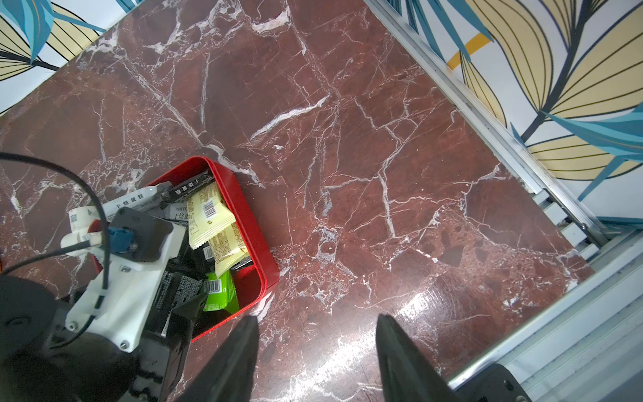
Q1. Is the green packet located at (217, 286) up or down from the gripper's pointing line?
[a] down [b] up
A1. [a] down

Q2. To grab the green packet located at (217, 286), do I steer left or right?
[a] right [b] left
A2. [b] left

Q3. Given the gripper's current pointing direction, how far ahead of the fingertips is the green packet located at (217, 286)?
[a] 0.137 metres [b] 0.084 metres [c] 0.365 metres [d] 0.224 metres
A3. [a] 0.137 metres

